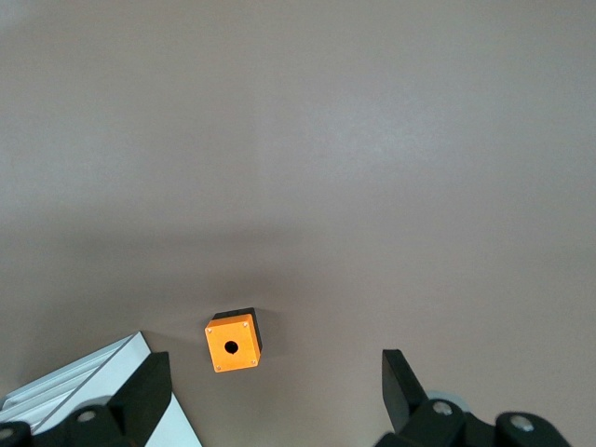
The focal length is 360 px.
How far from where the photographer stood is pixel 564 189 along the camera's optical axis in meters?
0.584

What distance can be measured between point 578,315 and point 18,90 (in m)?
1.019

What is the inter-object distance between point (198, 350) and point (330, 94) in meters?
0.497

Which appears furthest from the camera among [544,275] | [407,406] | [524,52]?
[544,275]

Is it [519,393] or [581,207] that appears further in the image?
[519,393]

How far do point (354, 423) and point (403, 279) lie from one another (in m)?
0.283

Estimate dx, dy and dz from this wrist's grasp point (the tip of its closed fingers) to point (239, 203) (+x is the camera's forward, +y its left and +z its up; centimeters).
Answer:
(44.3, 9.1, 9.6)

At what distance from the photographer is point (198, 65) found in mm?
578

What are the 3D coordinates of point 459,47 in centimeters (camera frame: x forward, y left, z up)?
(56.0, -25.0, 27.9)

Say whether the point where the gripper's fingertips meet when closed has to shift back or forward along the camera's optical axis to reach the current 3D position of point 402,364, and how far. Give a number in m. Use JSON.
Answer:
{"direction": "back", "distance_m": 0.031}

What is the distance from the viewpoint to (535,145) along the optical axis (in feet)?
1.893

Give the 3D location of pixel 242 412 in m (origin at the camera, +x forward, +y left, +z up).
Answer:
(0.659, 0.106, -0.345)

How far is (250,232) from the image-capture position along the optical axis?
0.613 metres

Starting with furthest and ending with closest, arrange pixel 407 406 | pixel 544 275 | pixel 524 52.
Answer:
pixel 544 275 > pixel 524 52 > pixel 407 406

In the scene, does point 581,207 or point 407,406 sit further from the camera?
point 581,207

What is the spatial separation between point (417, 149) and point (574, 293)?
14.43 inches

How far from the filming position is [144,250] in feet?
2.045

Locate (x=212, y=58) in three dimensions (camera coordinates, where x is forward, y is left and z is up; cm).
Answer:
(57.5, 14.0, 26.8)

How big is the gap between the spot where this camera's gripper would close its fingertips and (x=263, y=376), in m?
0.532

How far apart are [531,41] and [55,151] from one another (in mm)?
792

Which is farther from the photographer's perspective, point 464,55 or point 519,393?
point 519,393

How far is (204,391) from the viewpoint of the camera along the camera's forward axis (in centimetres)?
65.6

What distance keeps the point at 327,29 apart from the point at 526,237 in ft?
1.544

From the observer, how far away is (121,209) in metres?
0.615

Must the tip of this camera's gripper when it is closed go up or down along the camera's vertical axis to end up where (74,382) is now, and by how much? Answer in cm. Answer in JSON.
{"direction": "down", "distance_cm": 17.6}

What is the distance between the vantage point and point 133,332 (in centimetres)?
64.5

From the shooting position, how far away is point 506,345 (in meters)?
0.625
